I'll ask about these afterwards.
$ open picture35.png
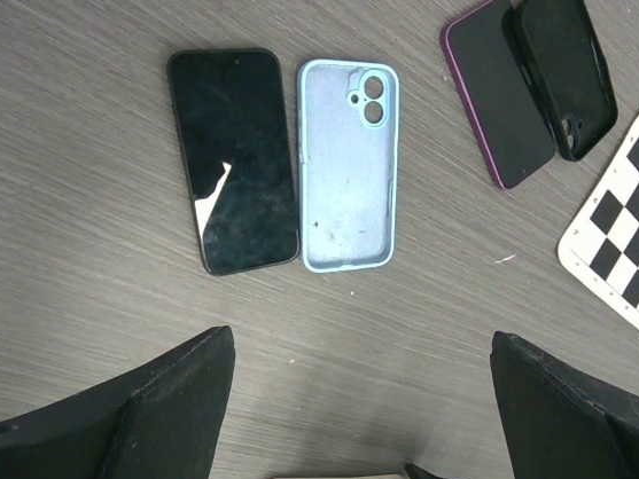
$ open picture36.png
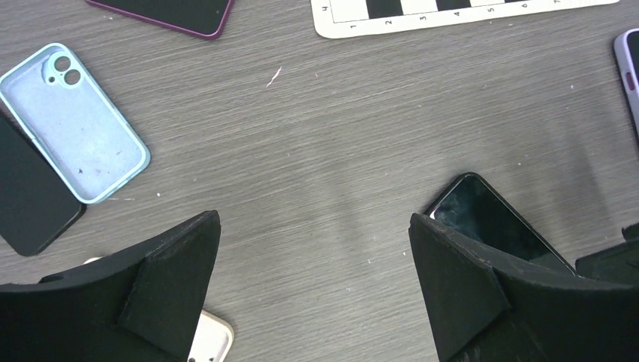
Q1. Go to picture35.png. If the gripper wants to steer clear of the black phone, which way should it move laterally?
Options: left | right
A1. left

